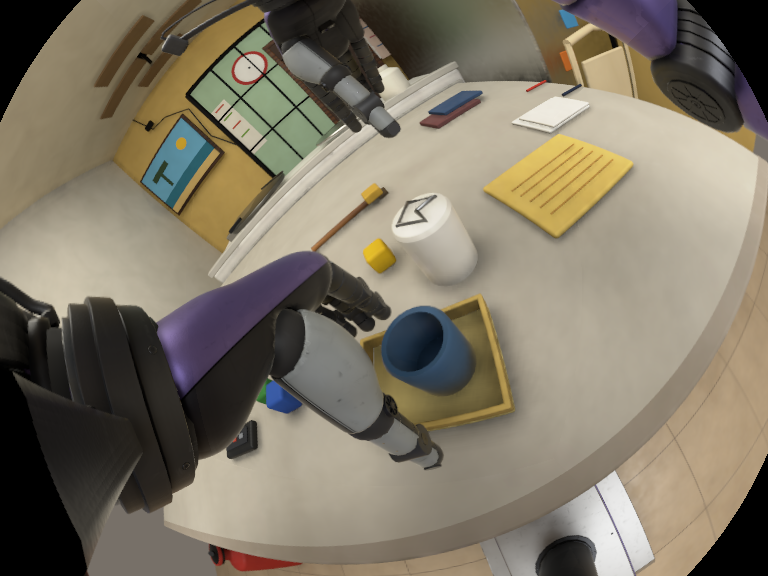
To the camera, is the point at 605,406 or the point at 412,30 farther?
the point at 412,30

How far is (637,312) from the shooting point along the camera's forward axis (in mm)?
206

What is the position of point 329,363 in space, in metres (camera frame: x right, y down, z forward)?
(-0.028, 0.039, 0.124)

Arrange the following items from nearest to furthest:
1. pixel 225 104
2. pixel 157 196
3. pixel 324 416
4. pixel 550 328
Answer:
pixel 324 416 → pixel 550 328 → pixel 225 104 → pixel 157 196

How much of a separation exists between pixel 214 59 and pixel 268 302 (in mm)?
3147

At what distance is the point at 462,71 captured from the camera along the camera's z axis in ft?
3.820

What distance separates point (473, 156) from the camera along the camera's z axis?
0.596m

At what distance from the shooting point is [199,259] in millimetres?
2342

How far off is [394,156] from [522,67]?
849 mm

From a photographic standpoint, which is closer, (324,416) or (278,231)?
(324,416)

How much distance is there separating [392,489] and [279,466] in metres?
0.282

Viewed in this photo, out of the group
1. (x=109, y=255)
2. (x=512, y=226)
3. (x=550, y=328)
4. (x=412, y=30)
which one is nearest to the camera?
(x=550, y=328)

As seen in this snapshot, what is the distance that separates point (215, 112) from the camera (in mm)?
1693

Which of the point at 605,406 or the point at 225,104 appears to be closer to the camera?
the point at 605,406

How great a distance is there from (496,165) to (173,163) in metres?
3.075

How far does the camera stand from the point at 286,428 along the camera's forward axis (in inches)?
18.01

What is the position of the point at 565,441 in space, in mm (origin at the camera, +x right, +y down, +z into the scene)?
(206, 174, 196)

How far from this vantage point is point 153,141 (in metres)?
1.631

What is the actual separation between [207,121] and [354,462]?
10.214ft

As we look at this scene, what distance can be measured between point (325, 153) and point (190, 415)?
152.5 cm

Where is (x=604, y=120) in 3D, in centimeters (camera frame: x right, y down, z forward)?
(57.4, -43.6, 36.8)

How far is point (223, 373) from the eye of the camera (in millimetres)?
76

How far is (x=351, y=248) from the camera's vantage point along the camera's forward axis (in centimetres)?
68.7
